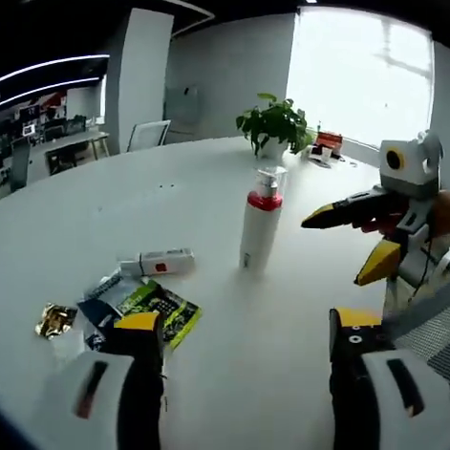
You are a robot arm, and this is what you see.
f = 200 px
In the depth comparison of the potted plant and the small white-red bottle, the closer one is the small white-red bottle.
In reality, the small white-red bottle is 5 cm wide.
